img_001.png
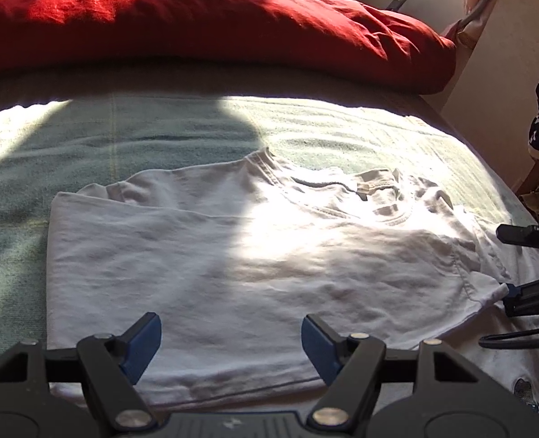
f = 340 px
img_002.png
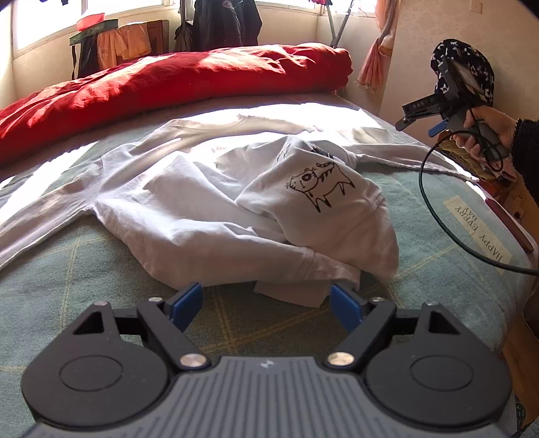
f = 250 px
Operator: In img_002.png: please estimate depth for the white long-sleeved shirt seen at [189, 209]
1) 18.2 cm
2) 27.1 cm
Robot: 2) 27.1 cm
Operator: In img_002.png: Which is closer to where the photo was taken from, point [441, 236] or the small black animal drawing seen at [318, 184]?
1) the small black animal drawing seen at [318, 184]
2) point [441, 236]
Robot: 1) the small black animal drawing seen at [318, 184]
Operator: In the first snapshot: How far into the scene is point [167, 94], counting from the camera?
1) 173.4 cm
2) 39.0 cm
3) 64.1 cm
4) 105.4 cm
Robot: 2) 39.0 cm
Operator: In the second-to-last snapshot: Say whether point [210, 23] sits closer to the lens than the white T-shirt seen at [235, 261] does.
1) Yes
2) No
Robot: 2) No
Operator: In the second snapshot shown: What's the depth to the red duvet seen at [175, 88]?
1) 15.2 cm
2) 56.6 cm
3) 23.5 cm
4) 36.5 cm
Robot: 2) 56.6 cm
